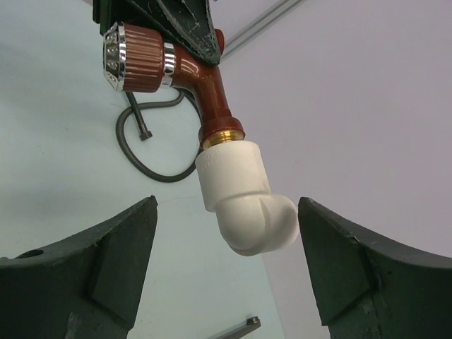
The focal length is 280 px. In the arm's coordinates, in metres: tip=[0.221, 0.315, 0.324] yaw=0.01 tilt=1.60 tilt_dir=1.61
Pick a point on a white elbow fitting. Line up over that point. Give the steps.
White elbow fitting: pixel (258, 220)
Going straight down, the gripper lands at: (226, 202)
Offset right in the picture ≈ 0.005 m
Offset up in the picture ≈ -0.015 m
Picture right, in the arm's axes = (cos(yaw), sin(yaw)) = (cos(0.01), sin(0.01)) = (1.000, 0.010)
Picture up, in the arm's axes = (-sin(yaw), cos(yaw)) = (-0.010, 1.000)
Move = offset right × picture right + offset up × picture up = 0.005 × (1.000, 0.010) + (-0.015) × (-0.010, 1.000) = (0.005, -0.015) m
Goal = tip + move = (0.221, 0.315) + (0.005, -0.015) = (0.226, 0.300) m
Length of the move = √(0.005² + (-0.015)²) = 0.016 m
Lined up already (within 0.02 m)? 0.016 < 0.02, so yes
